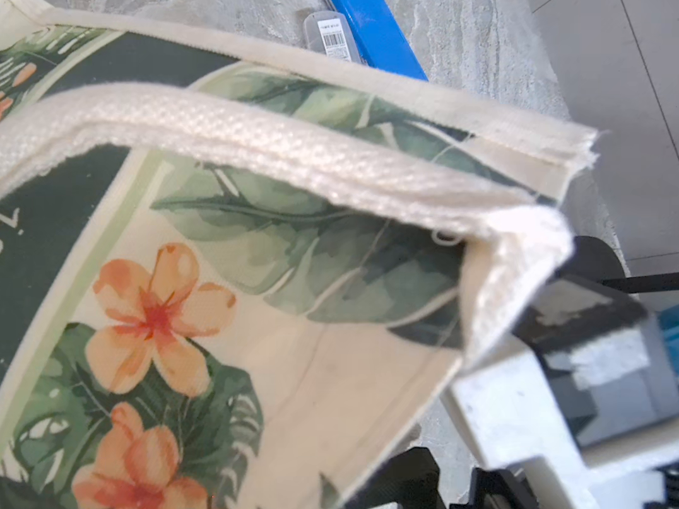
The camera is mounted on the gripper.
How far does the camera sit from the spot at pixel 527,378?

Somewhere near 0.103 m.

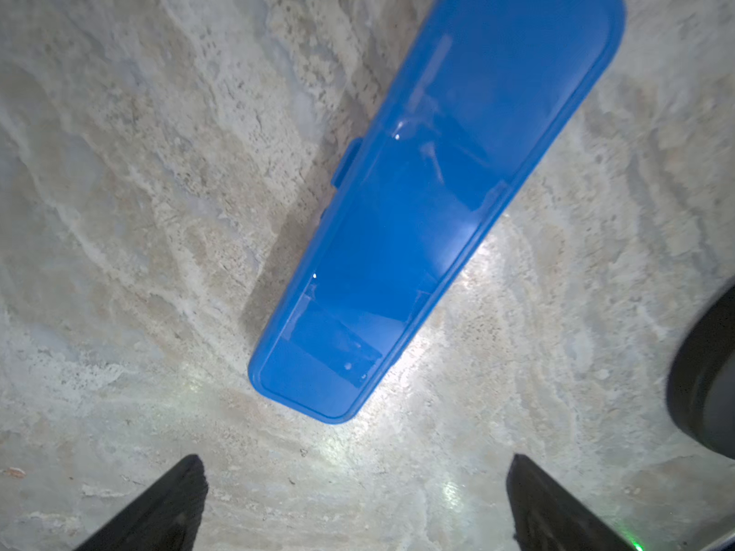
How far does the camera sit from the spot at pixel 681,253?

Somewhere near 0.141 m.

